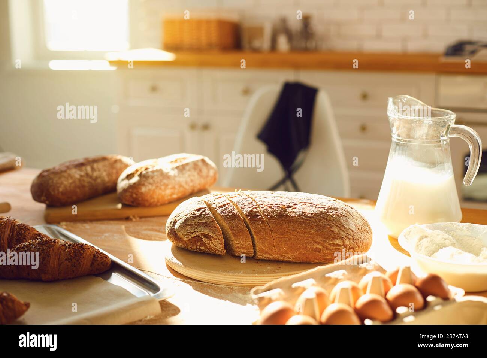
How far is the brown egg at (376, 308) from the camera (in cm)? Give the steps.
Opposite edges: (354, 309), (392, 309)
True size ≈ 4.5 cm
Apparent size = 392 − 354 = 38 px
Focal length ≈ 520 px
Depth = focal length × true size ÷ apparent size = 520 × 4.5 ÷ 38 = 61.6 cm
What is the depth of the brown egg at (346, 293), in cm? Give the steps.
Opposite edges: (330, 294), (362, 294)
True size ≈ 4.1 cm
Apparent size = 362 − 330 = 32 px
Depth = focal length × true size ÷ apparent size = 520 × 4.1 ÷ 32 = 66.6 cm
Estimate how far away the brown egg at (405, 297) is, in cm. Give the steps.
Opposite edges: (385, 298), (424, 298)
True size ≈ 4.8 cm
Apparent size = 424 − 385 = 39 px
Depth = focal length × true size ÷ apparent size = 520 × 4.8 ÷ 39 = 64.0 cm
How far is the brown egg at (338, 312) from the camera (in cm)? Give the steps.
Opposite edges: (320, 320), (360, 320)
True size ≈ 4.7 cm
Apparent size = 360 − 320 = 40 px
Depth = focal length × true size ÷ apparent size = 520 × 4.7 ÷ 40 = 61.1 cm
